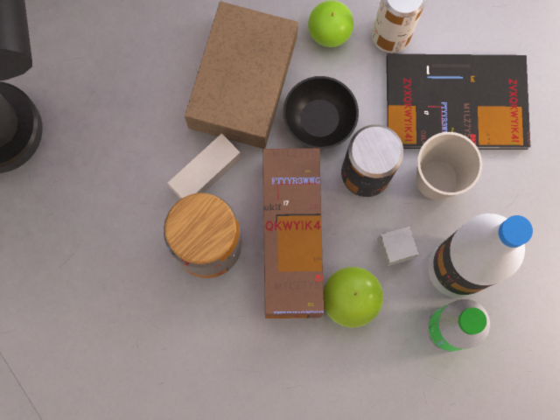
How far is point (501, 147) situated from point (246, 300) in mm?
393

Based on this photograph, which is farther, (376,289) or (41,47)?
(41,47)

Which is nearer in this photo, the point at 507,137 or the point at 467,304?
the point at 467,304

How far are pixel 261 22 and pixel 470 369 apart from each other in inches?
20.44

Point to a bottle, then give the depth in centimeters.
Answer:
(458, 325), 108.0 centimeters

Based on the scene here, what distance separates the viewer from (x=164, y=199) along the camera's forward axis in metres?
1.233

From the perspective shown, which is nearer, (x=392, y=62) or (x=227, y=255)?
(x=227, y=255)

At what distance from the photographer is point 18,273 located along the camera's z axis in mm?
1213

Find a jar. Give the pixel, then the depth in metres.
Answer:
(203, 234), 1.094 metres

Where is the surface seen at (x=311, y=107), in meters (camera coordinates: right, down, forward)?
(0.043, -0.137, 1.255)

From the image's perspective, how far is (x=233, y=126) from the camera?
3.911ft

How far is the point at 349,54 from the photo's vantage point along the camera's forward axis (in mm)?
1274

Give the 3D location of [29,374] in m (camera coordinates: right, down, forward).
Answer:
(-0.316, 0.207, 1.190)

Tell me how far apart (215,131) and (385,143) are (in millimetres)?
234

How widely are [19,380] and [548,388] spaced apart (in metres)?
0.668

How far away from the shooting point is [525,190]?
1.242 metres

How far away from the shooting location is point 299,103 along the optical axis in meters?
1.251

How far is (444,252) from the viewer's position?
111.1cm

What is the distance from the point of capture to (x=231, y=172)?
124.1 centimetres
